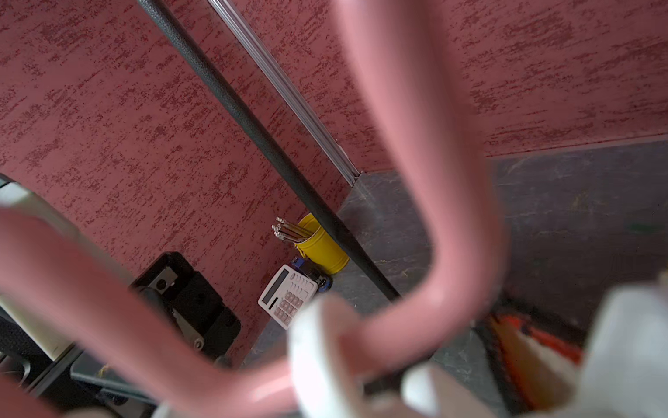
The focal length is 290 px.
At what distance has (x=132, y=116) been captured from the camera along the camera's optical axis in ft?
1.945

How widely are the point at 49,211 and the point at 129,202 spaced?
1.936ft

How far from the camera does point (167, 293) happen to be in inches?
6.68

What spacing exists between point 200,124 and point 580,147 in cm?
75.7

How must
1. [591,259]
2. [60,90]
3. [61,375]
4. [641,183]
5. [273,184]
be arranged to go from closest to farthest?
[61,375] < [591,259] < [641,183] < [60,90] < [273,184]

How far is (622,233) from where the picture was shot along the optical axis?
1.403 ft

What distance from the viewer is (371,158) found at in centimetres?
89.9

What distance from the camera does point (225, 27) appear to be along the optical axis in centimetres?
72.6

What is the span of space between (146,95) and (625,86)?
2.780 ft

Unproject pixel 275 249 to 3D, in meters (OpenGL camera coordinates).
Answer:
(-0.174, -0.107, -0.827)

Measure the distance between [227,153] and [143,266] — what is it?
323mm

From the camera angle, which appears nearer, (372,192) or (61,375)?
(61,375)

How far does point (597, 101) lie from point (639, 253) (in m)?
0.231

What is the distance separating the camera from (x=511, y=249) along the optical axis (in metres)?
0.498

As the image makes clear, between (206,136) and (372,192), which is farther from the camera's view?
(372,192)

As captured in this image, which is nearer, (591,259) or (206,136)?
(591,259)

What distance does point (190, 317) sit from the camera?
17.3 cm

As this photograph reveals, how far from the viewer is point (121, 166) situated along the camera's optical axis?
581 millimetres

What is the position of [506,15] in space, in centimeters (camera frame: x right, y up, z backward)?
(25.0, 26.8, -46.9)

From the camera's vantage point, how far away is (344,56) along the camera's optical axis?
0.667 m

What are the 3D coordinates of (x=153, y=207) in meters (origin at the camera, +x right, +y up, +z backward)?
(-0.416, 0.003, -0.624)

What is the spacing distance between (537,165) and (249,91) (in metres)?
0.659

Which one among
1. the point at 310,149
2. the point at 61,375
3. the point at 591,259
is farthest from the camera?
the point at 310,149
